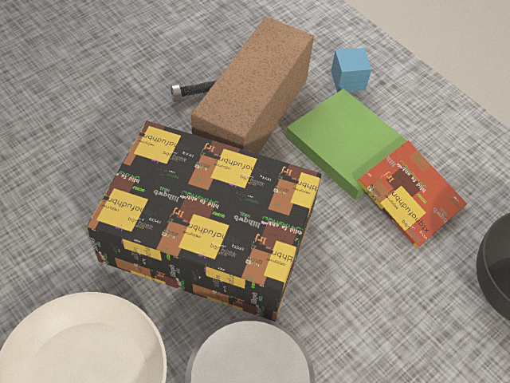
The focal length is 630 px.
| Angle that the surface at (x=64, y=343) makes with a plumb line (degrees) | 90 |
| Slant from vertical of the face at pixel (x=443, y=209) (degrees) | 77 |
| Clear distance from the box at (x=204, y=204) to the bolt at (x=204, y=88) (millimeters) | 65 |
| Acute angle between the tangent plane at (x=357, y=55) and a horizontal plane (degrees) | 0 |
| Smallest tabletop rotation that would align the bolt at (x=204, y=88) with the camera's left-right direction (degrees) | 16 |
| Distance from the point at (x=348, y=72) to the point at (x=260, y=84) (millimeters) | 100 |
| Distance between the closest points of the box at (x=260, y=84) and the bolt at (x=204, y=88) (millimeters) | 7 |
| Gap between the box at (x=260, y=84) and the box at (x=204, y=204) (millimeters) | 9 |
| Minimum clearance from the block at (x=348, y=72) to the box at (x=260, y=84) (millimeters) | 26 |
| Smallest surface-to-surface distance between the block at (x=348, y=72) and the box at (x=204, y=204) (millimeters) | 133 |
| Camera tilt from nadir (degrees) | 33 |
